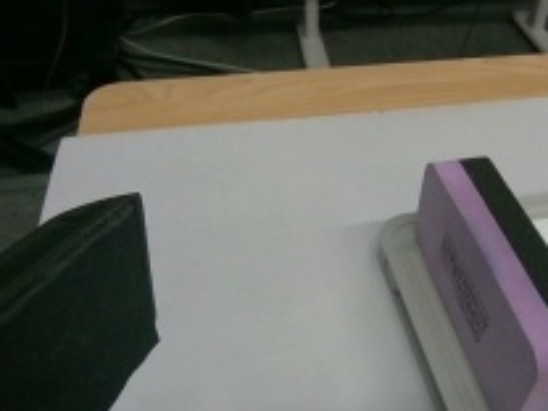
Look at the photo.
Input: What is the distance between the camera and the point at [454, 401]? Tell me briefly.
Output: Approximately 211 millimeters.
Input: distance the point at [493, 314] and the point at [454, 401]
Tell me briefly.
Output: approx 40 millimeters
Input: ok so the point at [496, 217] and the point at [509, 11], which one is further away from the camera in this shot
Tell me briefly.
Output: the point at [509, 11]
